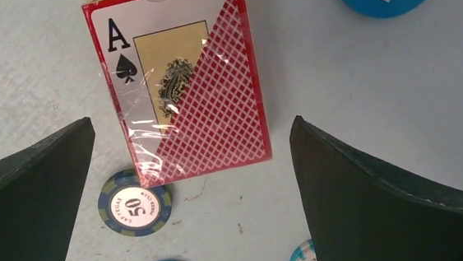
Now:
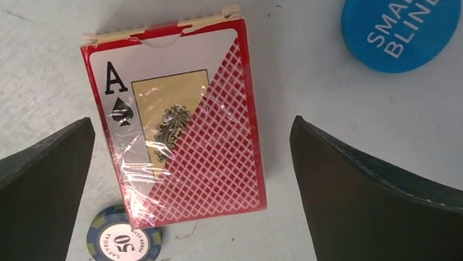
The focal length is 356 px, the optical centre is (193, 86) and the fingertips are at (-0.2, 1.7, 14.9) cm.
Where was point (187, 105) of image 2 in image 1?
[189, 57]
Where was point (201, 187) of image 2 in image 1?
[207, 140]
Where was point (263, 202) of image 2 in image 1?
[268, 152]
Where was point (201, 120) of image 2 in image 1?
[203, 72]
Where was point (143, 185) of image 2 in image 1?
[151, 142]
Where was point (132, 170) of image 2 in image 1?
[139, 127]
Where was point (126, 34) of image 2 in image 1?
out of view
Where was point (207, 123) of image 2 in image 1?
[209, 74]
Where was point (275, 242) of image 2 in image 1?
[282, 197]
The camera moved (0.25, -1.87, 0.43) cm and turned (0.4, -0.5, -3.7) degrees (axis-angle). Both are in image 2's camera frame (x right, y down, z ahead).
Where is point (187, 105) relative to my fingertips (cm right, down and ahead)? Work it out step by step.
Same point in image 1: (189, 57)
Lens distortion: small
Without the rotation = (189, 57) rotated by (-0.4, 0.5, 3.7) degrees = (194, 59)
Parallax in y = 59 - 105 = -46 px
Pixels from centre = 59 - 86 = -27 px
Depth = (focal length * move down - pixels from centre * move ahead) / parallax = (356 * (-1.87) - (-27) * 0.43) / (-46) = (-665.72 - (-11.61)) / (-46) = -654.11 / (-46) = 14.2 cm
Right of the camera = (x - centre x) * depth / focal length = (187 - 193) * 14.2 / 356 = -0.2 cm
Down from the camera = (y - centre y) * depth / focal length = (105 - 86) * 14.2 / 356 = 0.8 cm
From the fingertips = (right, down, depth) - fingertips = (-0.2, 0.8, 14.2) - (-0.2, 1.7, 14.9) = (0.0, -0.9, -0.7) cm
Would the fingertips close on that exact spot? maybe
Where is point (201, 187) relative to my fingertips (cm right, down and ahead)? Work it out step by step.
Same point in image 1: (207, 140)
Lens distortion: small
Without the rotation = (207, 140) rotated by (-0.4, 0.5, 3.7) degrees = (207, 143)
Parallax in y = 143 - 187 = -44 px
Pixels from centre = 143 - 86 = 57 px
Depth = (focal length * move down - pixels from centre * move ahead) / parallax = (356 * (-1.87) - 57 * 0.43) / (-44) = (-665.72 - 24.51) / (-44) = -690.23 / (-44) = 15.7 cm
Right of the camera = (x - centre x) * depth / focal length = (201 - 193) * 15.7 / 356 = 0.4 cm
Down from the camera = (y - centre y) * depth / focal length = (187 - 86) * 15.7 / 356 = 4.5 cm
From the fingertips = (right, down, depth) - fingertips = (0.4, 4.5, 15.7) - (-0.2, 1.7, 14.9) = (0.6, 2.8, 0.8) cm
Would the fingertips close on that exact spot? no
